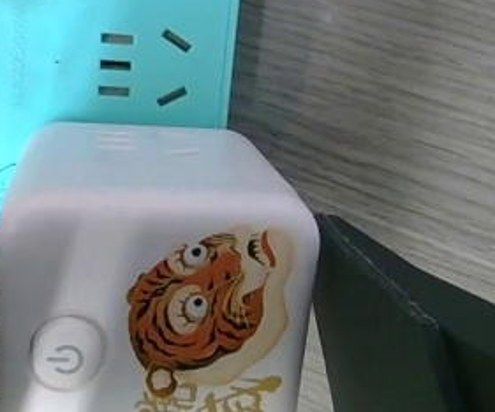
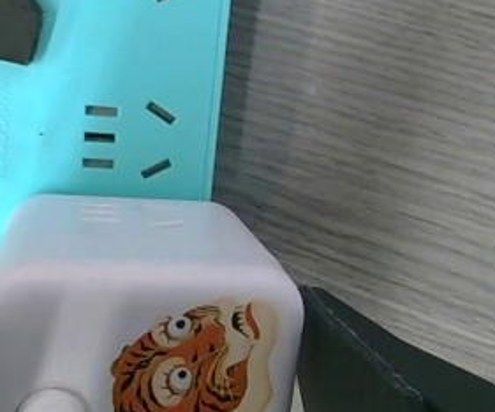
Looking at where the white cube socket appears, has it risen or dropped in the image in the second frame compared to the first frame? Dropped.
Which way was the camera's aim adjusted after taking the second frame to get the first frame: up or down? Down.
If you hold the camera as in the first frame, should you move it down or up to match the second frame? Up.
